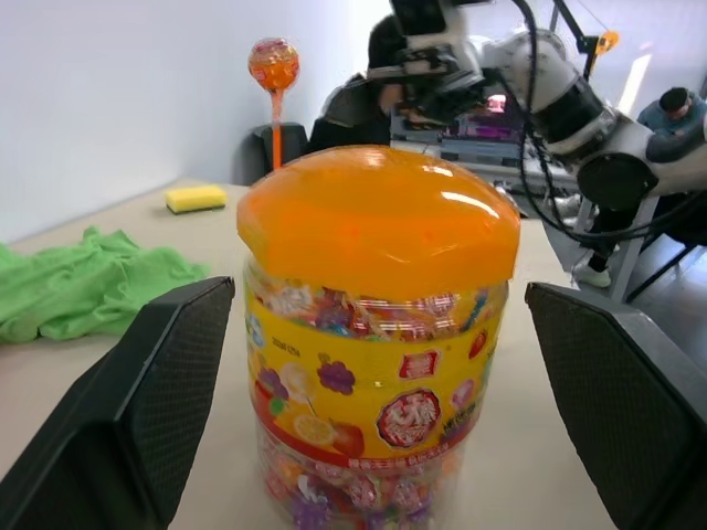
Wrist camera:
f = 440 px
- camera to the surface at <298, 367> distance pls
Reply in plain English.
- The range from the camera to the surface at <298, 367> is 19 cm.
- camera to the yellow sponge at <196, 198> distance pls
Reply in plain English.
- The range from the camera to the yellow sponge at <196, 198> is 77 cm.
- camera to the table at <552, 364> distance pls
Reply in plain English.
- The range from the camera to the table at <552, 364> is 9 cm.
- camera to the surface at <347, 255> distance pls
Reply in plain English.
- The range from the camera to the surface at <347, 255> is 17 cm.
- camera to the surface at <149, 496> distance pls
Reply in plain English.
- The range from the camera to the surface at <149, 496> is 6 cm.
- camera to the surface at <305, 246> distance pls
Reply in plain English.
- The range from the camera to the surface at <305, 246> is 17 cm.
